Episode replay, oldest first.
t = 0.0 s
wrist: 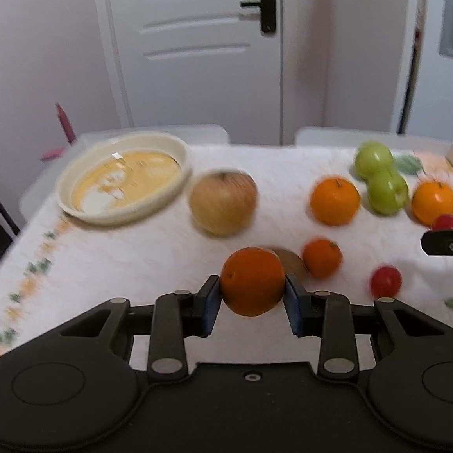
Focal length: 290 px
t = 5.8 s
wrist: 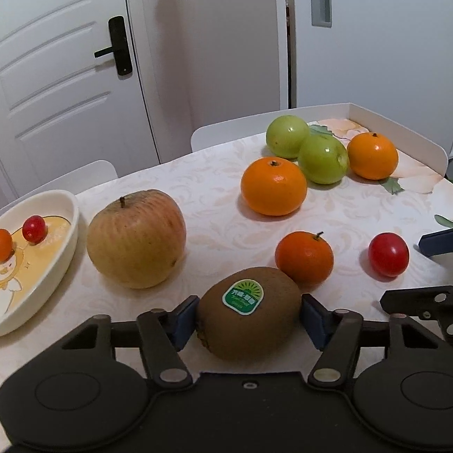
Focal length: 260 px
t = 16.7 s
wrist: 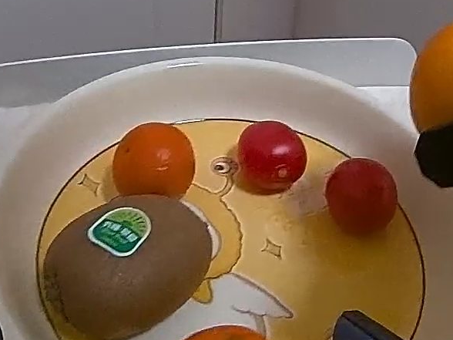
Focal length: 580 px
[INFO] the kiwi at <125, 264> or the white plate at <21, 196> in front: the kiwi
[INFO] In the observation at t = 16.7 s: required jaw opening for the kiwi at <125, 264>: 1.8 inches
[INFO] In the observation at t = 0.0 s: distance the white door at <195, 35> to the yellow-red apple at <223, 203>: 44.0 inches
